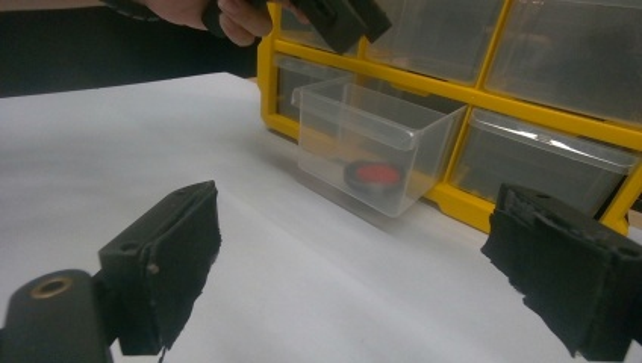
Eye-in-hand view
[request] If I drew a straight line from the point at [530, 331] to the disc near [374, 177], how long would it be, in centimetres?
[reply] They're about 15.2 centimetres apart.
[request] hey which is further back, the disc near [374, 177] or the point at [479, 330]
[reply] The disc near [374, 177] is the farther one.
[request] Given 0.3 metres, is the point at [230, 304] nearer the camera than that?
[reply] Yes.
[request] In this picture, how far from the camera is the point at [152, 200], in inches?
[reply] Close to 11.7 inches.
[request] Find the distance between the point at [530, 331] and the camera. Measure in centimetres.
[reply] Approximately 21.8 centimetres.
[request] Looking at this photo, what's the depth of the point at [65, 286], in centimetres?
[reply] About 6.0 centimetres.
